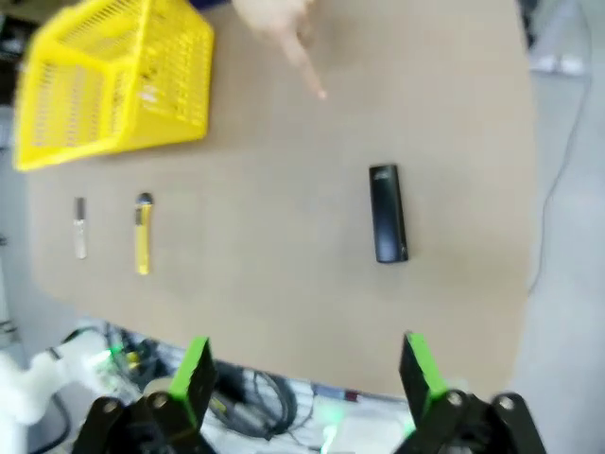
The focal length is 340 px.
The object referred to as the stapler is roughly 11.0 cm long.
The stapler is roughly 3.5 cm across.
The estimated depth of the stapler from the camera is 36.7 cm.
